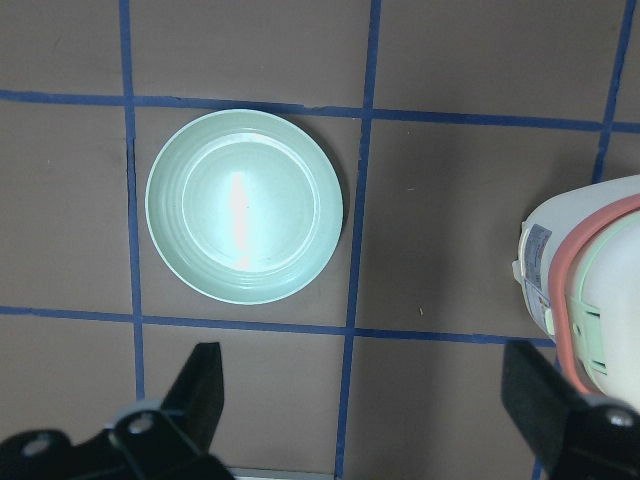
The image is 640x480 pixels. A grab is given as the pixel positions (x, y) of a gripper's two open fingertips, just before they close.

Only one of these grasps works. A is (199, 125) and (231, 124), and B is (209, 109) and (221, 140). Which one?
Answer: B

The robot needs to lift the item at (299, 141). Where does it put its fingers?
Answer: [[191, 111], [212, 149]]

